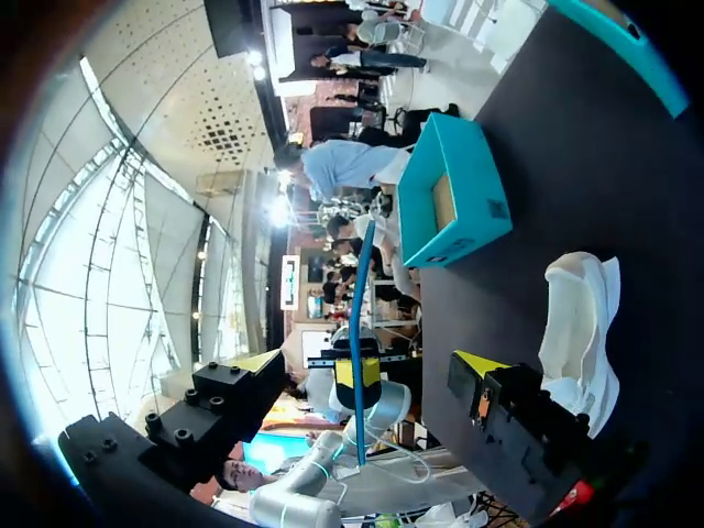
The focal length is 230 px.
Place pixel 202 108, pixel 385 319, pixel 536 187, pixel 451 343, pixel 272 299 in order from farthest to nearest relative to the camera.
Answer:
pixel 272 299 → pixel 202 108 → pixel 385 319 → pixel 451 343 → pixel 536 187

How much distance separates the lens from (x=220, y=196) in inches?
213.40

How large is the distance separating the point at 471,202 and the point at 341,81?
6.76m

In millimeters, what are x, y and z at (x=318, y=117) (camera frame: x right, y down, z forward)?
(-1414, -4372, 5446)

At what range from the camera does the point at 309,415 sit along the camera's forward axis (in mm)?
3940

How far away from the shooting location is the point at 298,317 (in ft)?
23.19

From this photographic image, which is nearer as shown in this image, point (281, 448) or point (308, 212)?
point (281, 448)

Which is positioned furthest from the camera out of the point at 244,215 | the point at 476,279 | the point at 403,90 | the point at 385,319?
the point at 244,215

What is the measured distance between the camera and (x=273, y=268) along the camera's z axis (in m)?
7.05

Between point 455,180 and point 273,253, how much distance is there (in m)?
7.38

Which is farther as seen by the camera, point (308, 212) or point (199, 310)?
point (308, 212)

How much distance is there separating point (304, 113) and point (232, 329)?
6680mm

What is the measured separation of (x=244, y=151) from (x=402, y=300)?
617.0 cm

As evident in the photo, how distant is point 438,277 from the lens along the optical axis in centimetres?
79.1

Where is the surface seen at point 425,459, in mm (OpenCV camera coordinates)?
(269, 889, 799)

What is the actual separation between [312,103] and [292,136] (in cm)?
121.0

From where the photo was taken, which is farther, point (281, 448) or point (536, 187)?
point (281, 448)

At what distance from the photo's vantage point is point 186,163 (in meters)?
4.59

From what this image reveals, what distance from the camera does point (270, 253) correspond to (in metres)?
7.02

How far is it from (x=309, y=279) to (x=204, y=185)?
4.47 meters

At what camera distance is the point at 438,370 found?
75.5 cm

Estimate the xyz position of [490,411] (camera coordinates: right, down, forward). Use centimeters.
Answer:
(4.6, 5.4, 6.7)

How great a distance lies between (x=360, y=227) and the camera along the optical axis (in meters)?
2.28
